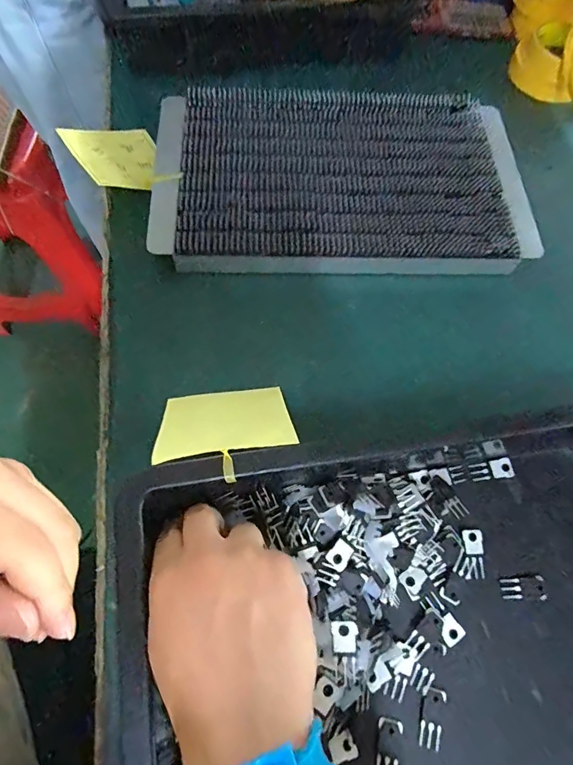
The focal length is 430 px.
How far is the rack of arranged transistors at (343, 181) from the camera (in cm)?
44.5
